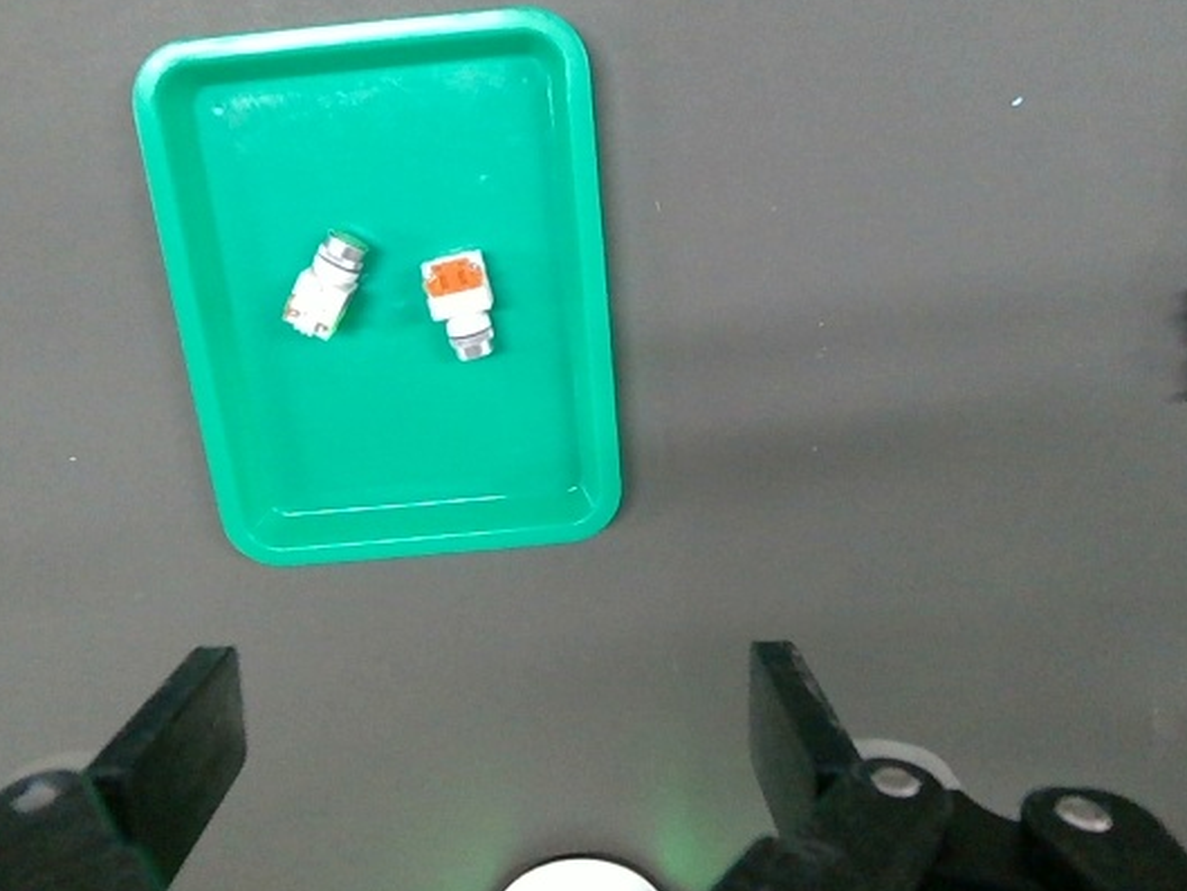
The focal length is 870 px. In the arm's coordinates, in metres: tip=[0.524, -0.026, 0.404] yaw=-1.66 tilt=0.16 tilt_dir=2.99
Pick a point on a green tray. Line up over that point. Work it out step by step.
Green tray: at (393, 443)
Where the gripper would land: (543, 314)
Offset right in the picture ≈ -0.103 m
Offset up in the picture ≈ -0.086 m
Picture right, in the arm's axes = (cos(yaw), sin(yaw)) = (cos(-1.66), sin(-1.66)) = (-0.089, -0.996)
Picture up, in the arm's axes = (-sin(yaw), cos(yaw)) = (0.996, -0.089)
Move = offset right × picture right + offset up × picture up = -0.103 × (-0.089, -0.996) + (-0.086) × (0.996, -0.089) = (-0.076, 0.110) m
Goal = tip + move = (0.524, -0.026) + (-0.076, 0.110) = (0.448, 0.084) m
Distance to move = √((-0.076)² + 0.110²) = 0.134 m
Lined up before moving (within 0.02 m)? 0.134 ≥ 0.02, so no
